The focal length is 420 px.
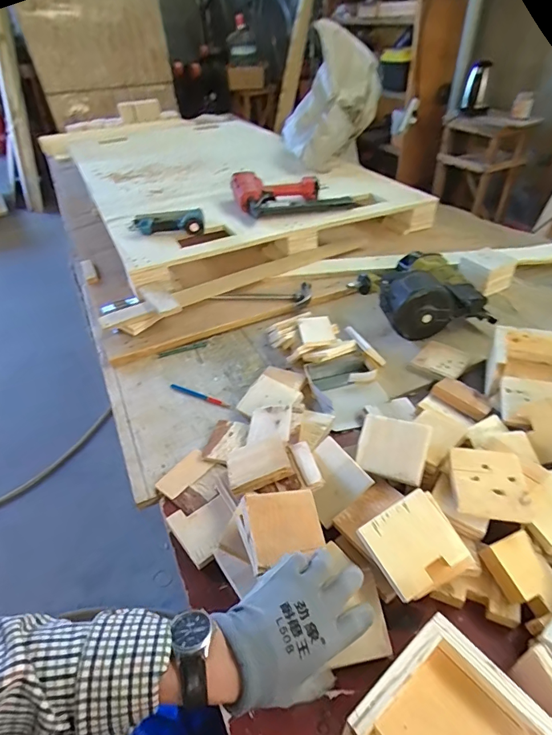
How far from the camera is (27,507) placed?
128.3 cm

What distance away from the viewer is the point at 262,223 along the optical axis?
1.115 m

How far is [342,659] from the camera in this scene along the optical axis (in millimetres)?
430

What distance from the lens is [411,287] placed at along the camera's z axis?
84.7 centimetres

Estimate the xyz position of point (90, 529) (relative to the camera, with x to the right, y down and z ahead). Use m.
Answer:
(-0.563, 0.492, 1.279)

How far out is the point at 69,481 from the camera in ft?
4.383

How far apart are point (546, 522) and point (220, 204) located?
1095 millimetres

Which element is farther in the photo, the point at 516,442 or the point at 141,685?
the point at 516,442

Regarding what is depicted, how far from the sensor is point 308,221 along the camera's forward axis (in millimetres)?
1138

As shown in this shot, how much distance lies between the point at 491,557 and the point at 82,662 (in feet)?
1.393

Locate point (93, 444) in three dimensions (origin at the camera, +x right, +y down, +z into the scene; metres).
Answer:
(-0.610, 0.259, 1.409)

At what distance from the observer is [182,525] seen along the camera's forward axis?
0.574m

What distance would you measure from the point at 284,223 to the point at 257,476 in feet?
2.557

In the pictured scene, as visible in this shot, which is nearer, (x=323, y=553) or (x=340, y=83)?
(x=323, y=553)

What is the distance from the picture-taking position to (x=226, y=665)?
349 mm

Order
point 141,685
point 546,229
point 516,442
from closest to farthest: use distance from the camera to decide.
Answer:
point 141,685
point 516,442
point 546,229

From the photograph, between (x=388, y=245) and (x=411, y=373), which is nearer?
(x=411, y=373)

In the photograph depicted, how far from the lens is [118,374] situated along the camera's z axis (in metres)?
0.851

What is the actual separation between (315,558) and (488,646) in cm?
22.3

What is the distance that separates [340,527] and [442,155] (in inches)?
94.20

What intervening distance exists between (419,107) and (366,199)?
1.675 m

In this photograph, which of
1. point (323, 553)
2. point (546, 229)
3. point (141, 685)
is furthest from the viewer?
point (546, 229)

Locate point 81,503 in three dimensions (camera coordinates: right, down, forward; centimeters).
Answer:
(-60.2, 42.4, 130.4)
